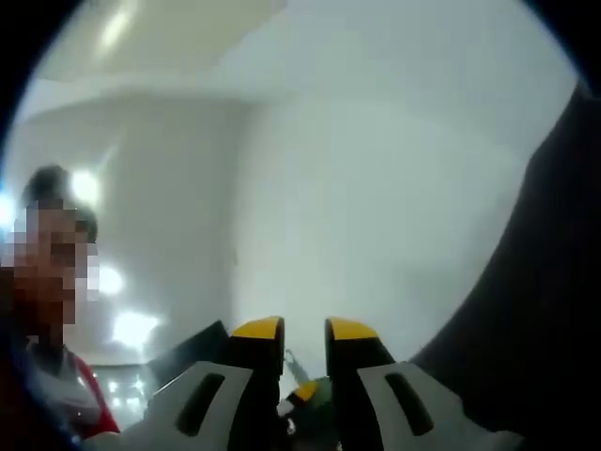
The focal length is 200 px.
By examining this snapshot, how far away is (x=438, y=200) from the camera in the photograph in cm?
48.2

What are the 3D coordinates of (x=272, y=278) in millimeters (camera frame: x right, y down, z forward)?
(-196, 335, 1233)

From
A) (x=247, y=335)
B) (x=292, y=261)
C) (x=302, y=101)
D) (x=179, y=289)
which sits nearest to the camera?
(x=247, y=335)

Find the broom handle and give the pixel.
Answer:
(290, 361)

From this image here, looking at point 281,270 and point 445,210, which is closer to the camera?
point 445,210

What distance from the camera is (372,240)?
2.227ft

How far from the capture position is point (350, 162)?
0.713 metres

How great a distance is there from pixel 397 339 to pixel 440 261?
1.136ft

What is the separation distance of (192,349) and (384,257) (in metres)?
1.026

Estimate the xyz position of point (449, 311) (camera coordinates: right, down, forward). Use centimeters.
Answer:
(45.7, 26.8, 45.8)

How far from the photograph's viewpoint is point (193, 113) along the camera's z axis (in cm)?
108.4

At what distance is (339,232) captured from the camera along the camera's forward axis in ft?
2.601

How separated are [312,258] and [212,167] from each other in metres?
1.040

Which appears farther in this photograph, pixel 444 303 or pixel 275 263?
pixel 275 263

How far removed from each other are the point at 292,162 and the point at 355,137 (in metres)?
0.388

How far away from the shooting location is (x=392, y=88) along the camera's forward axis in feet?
1.642

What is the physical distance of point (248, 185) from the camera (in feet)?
4.507

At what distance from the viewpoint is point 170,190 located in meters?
1.177
